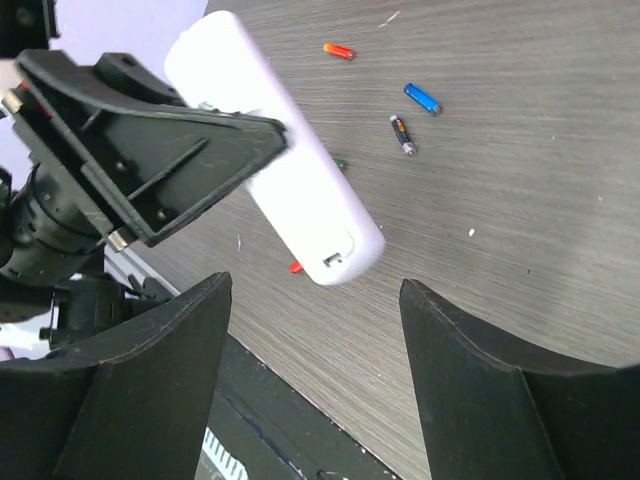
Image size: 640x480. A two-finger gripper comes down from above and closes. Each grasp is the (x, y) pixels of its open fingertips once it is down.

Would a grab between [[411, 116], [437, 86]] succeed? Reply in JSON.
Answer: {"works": true}

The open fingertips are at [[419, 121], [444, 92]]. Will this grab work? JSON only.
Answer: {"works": true}

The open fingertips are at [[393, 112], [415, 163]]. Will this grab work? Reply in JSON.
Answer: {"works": true}

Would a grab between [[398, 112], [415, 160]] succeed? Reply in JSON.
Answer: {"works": true}

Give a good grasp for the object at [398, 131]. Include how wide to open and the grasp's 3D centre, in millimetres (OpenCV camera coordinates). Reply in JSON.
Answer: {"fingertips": [[391, 146], [419, 126]], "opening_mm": 30, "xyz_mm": [73, -90, 343]}

